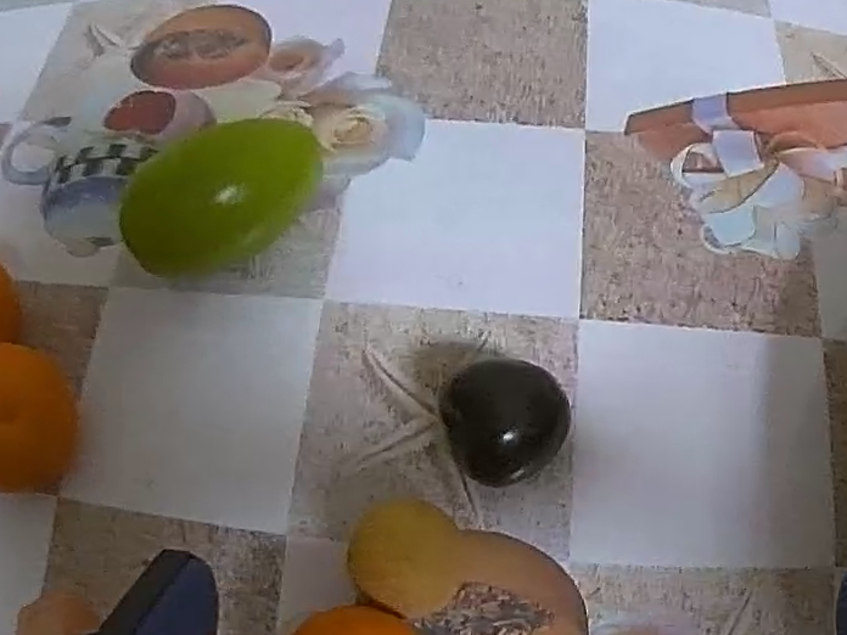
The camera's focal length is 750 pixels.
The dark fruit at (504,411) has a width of 0.026 m.
